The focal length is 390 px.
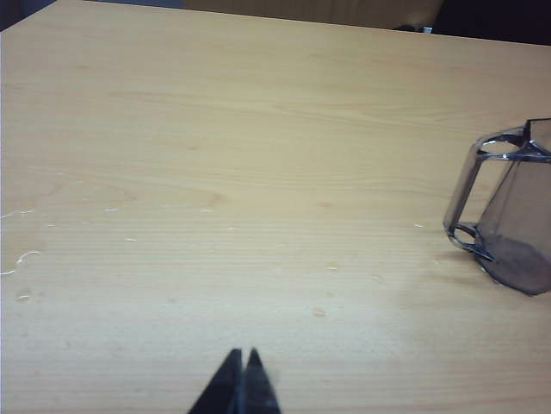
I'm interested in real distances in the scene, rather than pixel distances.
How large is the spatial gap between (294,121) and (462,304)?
27.5cm

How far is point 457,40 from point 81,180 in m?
0.776

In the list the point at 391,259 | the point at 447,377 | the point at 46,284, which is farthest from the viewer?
the point at 391,259

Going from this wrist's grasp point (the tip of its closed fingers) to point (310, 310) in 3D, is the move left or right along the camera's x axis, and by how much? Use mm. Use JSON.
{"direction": "right", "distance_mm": 27}

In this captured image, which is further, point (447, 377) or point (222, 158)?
point (222, 158)

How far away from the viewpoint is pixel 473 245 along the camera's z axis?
287mm

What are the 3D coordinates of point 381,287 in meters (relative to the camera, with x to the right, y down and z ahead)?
(0.068, 0.055, 0.270)

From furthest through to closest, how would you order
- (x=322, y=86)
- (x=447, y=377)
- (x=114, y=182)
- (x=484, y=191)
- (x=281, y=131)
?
(x=322, y=86) > (x=281, y=131) > (x=484, y=191) > (x=114, y=182) > (x=447, y=377)

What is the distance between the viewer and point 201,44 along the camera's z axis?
0.633 metres

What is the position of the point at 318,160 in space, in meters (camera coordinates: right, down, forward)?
(0.036, -0.047, 0.393)

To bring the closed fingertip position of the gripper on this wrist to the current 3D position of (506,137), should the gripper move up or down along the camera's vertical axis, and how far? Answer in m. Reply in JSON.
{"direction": "up", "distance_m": 0.082}

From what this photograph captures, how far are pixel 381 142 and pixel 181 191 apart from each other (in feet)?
0.748

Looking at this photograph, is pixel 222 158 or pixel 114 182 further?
pixel 222 158

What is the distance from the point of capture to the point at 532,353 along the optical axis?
0.241m

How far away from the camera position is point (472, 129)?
481 millimetres

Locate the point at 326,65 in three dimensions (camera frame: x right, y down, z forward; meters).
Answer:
(0.069, -0.224, 0.614)

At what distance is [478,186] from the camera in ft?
1.257

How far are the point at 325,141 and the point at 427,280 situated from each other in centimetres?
20.0

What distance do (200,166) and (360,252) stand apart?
16.9 centimetres

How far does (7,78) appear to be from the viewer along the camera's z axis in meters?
0.472

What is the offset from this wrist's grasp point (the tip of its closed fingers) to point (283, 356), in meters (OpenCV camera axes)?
(0.010, 0.047, 0.128)

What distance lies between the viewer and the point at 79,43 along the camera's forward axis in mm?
585

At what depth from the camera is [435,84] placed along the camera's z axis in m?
0.593

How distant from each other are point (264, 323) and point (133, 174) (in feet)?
0.619

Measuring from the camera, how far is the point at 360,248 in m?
0.298

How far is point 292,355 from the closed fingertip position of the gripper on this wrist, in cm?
13.8

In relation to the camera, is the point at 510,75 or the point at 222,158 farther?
the point at 510,75
